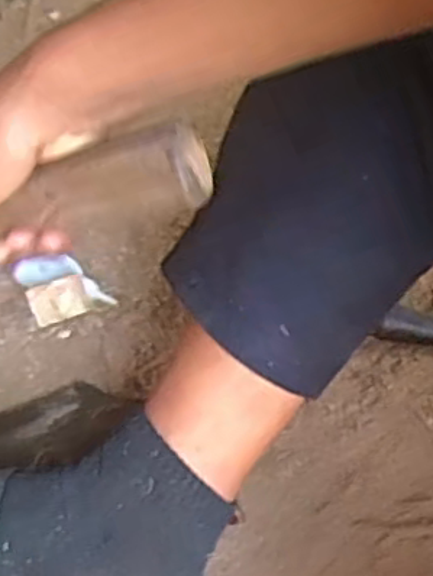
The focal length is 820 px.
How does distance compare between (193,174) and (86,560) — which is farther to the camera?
(86,560)

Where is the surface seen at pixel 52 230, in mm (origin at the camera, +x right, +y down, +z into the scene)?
(-78, -27, 394)

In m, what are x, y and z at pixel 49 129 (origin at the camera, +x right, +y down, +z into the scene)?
(-0.074, -0.070, 0.371)

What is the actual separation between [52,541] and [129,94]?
0.23 meters

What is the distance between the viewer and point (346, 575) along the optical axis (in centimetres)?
49.3

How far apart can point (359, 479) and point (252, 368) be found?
0.545 ft

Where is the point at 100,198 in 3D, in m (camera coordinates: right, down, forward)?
(-0.052, -0.039, 0.372)

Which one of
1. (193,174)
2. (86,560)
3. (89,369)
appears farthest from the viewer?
(89,369)

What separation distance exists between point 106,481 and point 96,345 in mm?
205

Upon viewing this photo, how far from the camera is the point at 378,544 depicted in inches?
19.92

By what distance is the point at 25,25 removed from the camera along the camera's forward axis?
2.494 feet

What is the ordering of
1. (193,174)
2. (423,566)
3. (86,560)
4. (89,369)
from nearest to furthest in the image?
1. (193,174)
2. (86,560)
3. (423,566)
4. (89,369)

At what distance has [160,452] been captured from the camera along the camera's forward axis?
420mm

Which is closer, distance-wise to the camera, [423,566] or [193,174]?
[193,174]

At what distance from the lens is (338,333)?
42.3cm

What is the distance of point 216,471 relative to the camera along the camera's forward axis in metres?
0.43

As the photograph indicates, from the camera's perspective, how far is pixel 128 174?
0.36m

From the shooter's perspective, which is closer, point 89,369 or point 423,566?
point 423,566

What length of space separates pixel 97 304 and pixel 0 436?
0.13 metres

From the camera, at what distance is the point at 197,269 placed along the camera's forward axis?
0.43 meters

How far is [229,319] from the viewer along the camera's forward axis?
417 millimetres

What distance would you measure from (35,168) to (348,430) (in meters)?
0.30

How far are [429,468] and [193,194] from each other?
28.6cm
